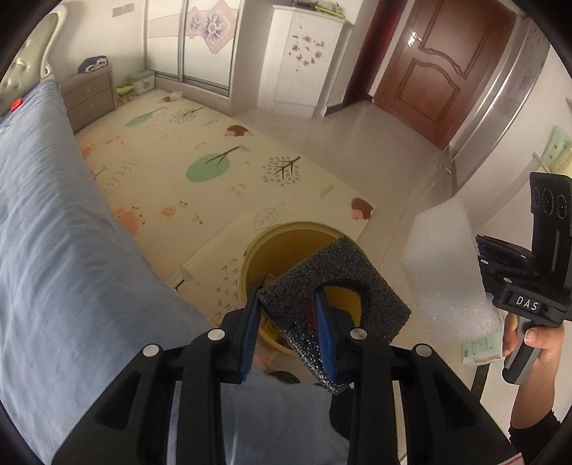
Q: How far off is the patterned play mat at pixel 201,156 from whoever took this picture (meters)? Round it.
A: 0.91 meters
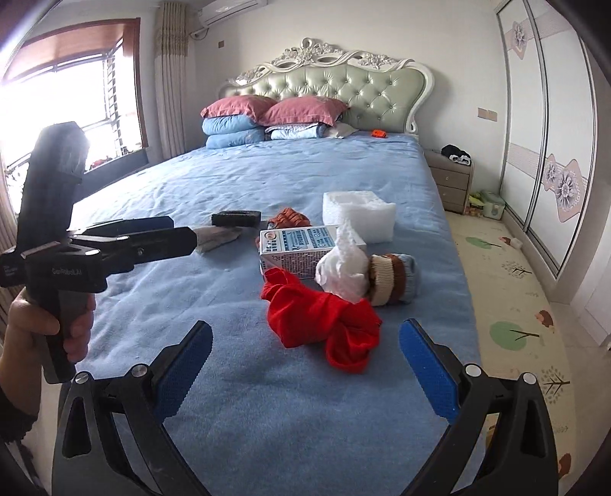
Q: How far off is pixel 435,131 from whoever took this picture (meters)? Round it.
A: 1.59 meters
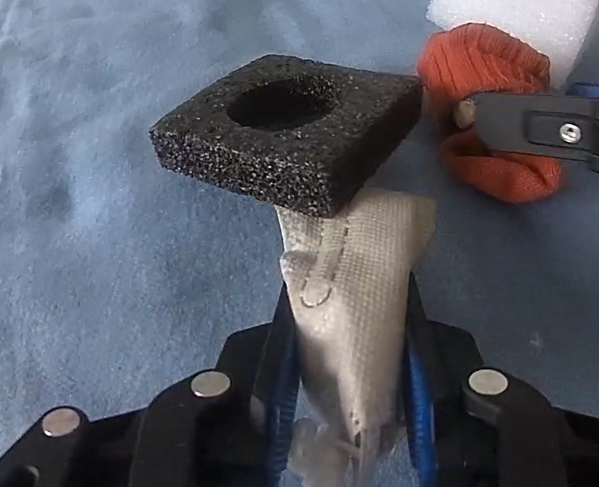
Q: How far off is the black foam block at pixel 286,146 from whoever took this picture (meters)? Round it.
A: 0.13 meters
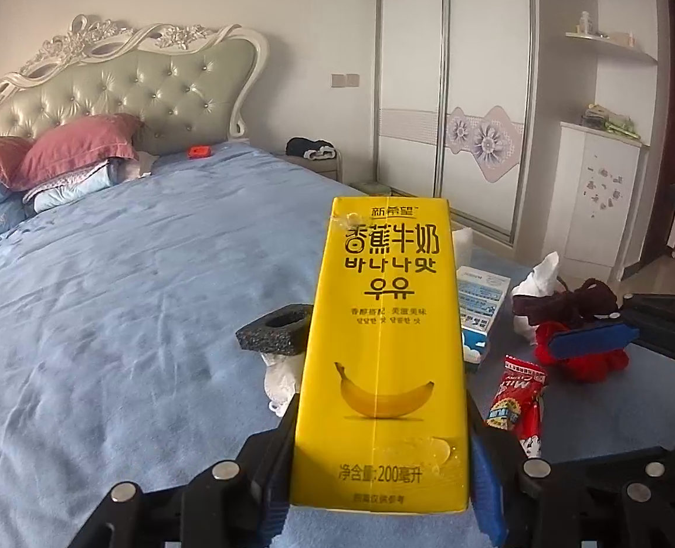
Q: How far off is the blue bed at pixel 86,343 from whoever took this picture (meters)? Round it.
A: 0.32 meters
